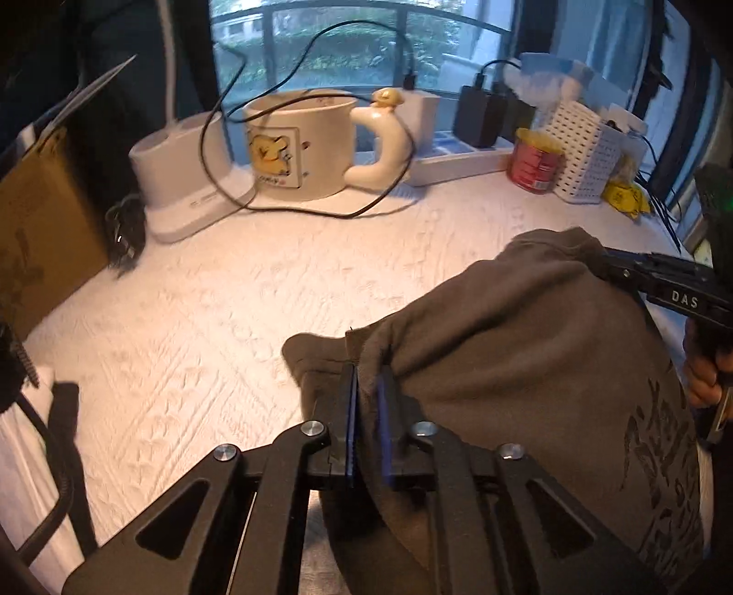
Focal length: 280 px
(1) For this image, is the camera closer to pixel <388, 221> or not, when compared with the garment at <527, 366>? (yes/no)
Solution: No
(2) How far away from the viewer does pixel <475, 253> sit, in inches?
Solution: Approx. 7.5 inches
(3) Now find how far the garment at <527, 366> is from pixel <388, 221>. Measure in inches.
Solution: Approx. 5.6 inches
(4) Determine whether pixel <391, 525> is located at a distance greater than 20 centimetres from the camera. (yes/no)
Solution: No
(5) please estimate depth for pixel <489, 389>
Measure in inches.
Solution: Approx. 4.2 inches
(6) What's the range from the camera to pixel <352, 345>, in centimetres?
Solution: Approx. 12.5 centimetres
